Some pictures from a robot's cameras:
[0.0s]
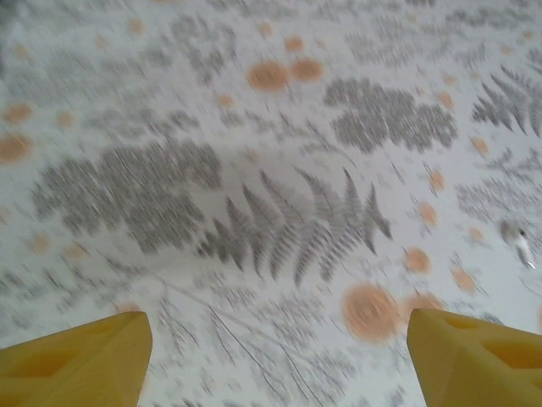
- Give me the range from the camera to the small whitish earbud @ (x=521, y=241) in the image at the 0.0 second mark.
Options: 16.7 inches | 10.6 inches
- 10.6 inches
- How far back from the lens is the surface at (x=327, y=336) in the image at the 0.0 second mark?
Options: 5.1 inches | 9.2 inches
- 9.2 inches
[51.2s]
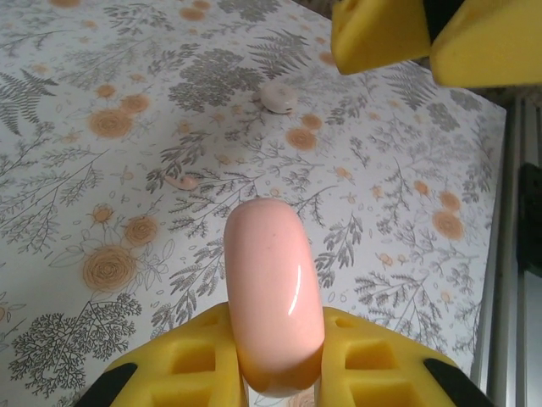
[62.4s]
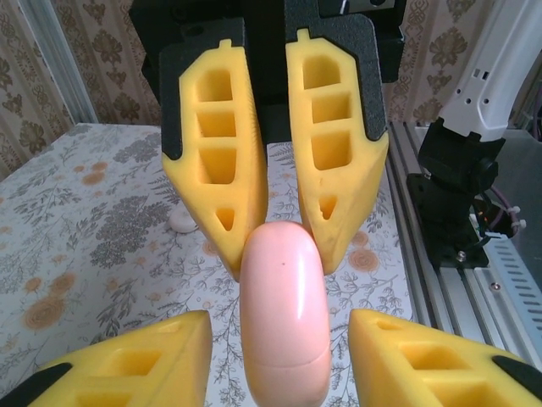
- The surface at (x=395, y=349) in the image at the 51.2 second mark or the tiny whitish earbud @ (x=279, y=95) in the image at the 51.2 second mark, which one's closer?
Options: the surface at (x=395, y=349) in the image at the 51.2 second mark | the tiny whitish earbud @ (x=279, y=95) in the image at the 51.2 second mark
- the surface at (x=395, y=349) in the image at the 51.2 second mark
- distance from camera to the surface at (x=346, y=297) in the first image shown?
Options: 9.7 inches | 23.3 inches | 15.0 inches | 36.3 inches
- 9.7 inches
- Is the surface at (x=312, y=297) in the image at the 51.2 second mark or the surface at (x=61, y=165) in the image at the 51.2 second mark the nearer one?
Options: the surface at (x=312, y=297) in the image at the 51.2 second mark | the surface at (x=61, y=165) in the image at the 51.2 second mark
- the surface at (x=312, y=297) in the image at the 51.2 second mark
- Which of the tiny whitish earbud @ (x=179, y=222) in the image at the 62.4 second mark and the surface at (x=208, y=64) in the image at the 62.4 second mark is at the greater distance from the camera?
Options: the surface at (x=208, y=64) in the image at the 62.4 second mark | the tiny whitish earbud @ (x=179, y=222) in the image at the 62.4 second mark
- the tiny whitish earbud @ (x=179, y=222) in the image at the 62.4 second mark
